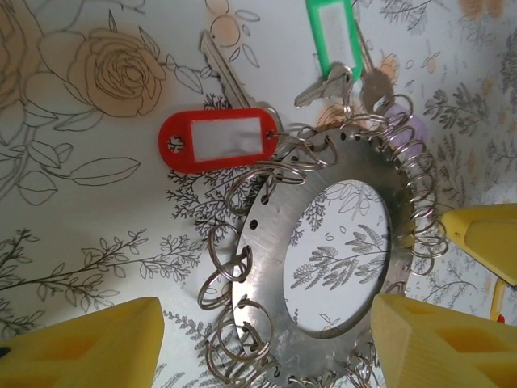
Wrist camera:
### Measuring distance in pixels from the image's bottom edge, which of the red tag @ (214, 140) or the green tag @ (332, 32) is closer?
The red tag.

### If the aim is to nudge the green tag @ (332, 32) so it ends up nearer the red tag @ (214, 140), should the gripper contact the green tag @ (332, 32) on its left or right side from the camera's perspective?
Right.

